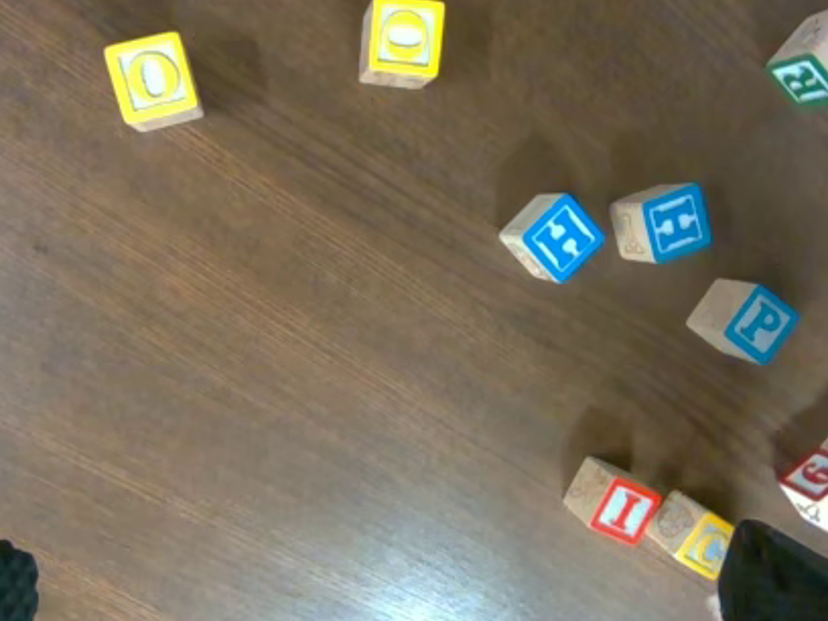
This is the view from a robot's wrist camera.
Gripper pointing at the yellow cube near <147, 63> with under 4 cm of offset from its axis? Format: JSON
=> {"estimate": false}
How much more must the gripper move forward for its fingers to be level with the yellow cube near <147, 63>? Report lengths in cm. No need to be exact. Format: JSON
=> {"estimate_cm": 21}
